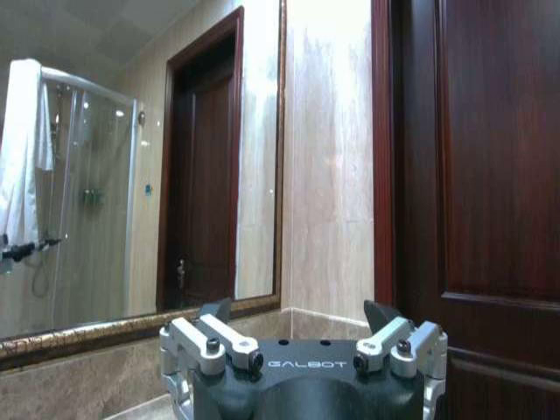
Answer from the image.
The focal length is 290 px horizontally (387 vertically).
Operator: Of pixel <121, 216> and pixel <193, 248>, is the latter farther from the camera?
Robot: Nope
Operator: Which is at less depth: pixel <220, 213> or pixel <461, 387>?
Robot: Pixel <461, 387>
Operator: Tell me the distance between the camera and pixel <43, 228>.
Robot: Approximately 5.8 feet
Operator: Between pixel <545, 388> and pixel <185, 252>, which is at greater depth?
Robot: Pixel <185, 252>
